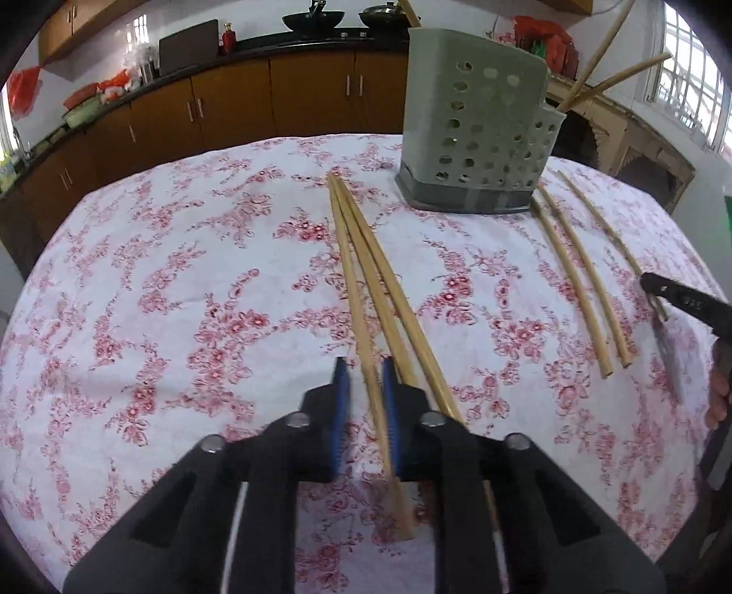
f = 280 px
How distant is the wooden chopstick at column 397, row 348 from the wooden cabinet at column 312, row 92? I get 1.321 m.
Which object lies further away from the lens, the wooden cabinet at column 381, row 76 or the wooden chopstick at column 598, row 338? Probably the wooden cabinet.
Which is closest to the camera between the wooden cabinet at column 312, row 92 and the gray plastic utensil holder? The gray plastic utensil holder is nearer the lens.
